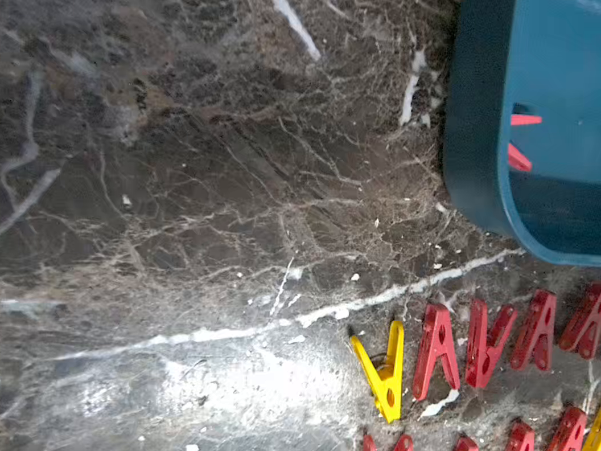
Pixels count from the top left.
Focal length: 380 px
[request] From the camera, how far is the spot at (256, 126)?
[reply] roughly 0.194 metres
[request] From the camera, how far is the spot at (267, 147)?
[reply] roughly 0.196 metres
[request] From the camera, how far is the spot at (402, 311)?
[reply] roughly 0.222 metres
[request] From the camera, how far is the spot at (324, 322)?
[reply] roughly 0.211 metres
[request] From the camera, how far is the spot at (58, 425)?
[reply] roughly 0.188 metres
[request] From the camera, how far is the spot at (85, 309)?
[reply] roughly 0.186 metres
